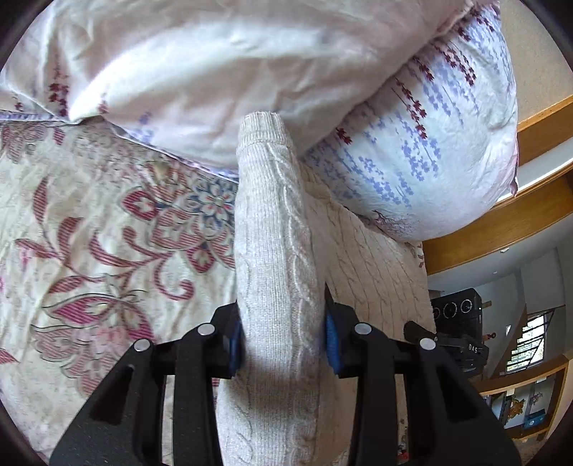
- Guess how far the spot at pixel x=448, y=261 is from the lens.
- 1.314 metres
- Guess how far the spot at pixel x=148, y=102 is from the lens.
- 0.100 metres
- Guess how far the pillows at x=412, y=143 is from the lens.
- 0.196 metres
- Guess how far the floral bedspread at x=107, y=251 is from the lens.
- 0.119 metres
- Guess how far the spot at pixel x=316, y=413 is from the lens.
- 0.074 metres
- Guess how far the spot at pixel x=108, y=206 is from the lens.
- 0.128 metres
